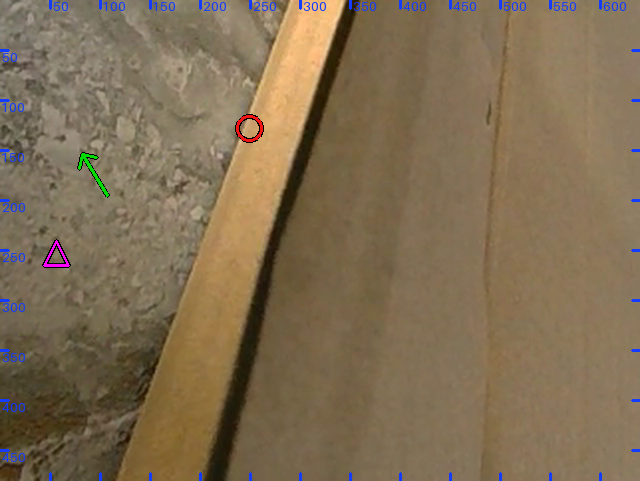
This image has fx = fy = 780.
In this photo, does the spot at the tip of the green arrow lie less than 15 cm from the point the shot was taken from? yep
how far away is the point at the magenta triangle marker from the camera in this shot approx. 11.4 cm
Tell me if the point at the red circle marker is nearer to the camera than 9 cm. nope
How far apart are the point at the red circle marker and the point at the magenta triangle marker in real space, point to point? approx. 4.9 cm
